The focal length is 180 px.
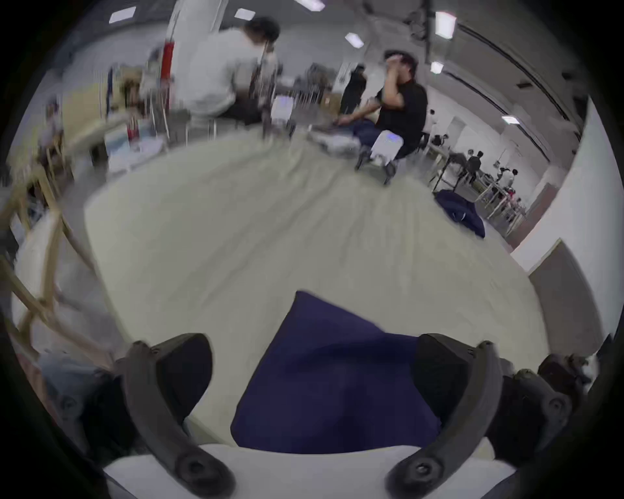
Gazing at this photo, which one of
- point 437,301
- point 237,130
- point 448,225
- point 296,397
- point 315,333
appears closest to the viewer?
point 296,397

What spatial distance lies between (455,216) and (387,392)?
0.755 meters

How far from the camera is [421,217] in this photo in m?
0.562

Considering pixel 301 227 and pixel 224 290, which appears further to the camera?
pixel 301 227

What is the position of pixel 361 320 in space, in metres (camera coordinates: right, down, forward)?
(0.074, 0.105, 0.260)

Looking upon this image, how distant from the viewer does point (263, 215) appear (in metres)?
0.358

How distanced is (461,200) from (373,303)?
80.4 cm

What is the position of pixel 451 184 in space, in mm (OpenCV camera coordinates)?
(2194, -1035, 2261)

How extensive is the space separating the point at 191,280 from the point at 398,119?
140.2 cm

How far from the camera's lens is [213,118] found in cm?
82.2

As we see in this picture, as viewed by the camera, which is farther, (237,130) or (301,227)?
(237,130)

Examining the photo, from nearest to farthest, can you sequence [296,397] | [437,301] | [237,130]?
[296,397], [437,301], [237,130]

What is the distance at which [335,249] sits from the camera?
347mm

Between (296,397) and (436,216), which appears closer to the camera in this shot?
(296,397)

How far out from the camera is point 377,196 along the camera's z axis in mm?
556

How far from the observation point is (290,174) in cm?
49.9

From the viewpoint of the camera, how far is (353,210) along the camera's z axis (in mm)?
455

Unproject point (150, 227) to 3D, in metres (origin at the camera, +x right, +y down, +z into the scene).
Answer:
(-0.312, -0.043, 0.266)

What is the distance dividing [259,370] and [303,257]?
0.191 m

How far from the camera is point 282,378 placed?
183mm

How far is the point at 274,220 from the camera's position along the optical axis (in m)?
0.359

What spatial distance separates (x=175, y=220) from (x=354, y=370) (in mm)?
397

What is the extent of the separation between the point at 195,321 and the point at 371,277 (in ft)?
0.969
